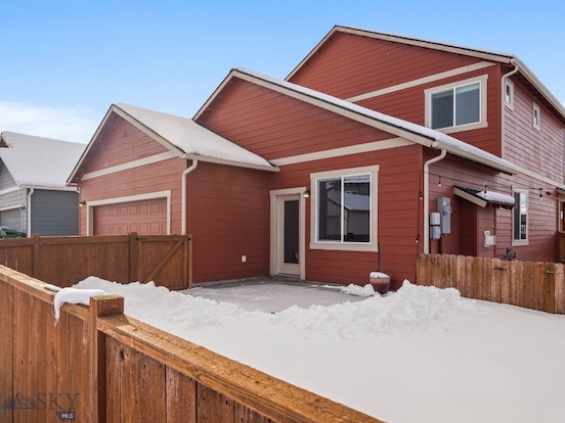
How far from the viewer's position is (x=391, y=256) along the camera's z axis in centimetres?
852

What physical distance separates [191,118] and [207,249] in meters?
6.04

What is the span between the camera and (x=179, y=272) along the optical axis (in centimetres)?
885

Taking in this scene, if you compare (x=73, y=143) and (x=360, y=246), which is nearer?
(x=360, y=246)

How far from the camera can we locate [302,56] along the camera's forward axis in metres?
16.3

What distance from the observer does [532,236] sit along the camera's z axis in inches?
535

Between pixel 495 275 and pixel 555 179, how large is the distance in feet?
39.3

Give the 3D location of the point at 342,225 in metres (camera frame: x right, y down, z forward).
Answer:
(1.50, 0.35, 9.56)

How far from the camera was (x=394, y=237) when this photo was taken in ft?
27.9

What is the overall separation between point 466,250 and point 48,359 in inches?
388

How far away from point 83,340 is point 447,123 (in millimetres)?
12446

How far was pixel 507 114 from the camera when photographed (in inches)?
452

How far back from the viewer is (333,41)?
1527 centimetres

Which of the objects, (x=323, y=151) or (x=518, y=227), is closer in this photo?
(x=323, y=151)

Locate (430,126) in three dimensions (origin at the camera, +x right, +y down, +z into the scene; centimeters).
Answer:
(478, -276, 1233)

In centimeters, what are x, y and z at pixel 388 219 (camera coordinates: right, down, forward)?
(240, 17, 864)

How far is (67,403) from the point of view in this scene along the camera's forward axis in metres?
2.07

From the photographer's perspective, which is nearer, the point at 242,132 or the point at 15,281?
the point at 15,281

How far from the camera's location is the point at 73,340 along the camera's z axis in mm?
1955

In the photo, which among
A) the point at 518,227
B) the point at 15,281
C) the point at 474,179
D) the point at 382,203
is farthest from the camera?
the point at 518,227

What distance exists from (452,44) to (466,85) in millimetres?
1368

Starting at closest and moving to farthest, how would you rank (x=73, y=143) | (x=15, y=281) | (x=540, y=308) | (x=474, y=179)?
(x=15, y=281), (x=540, y=308), (x=474, y=179), (x=73, y=143)

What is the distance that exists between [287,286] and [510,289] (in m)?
4.66
